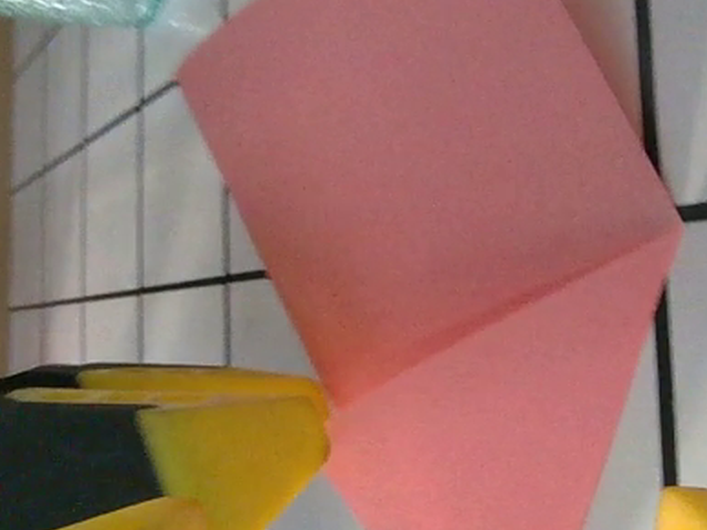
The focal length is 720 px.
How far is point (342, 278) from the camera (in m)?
0.185
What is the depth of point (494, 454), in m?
0.171
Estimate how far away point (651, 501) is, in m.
0.152
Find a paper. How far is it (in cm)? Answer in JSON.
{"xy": [461, 220], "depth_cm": 17.2}
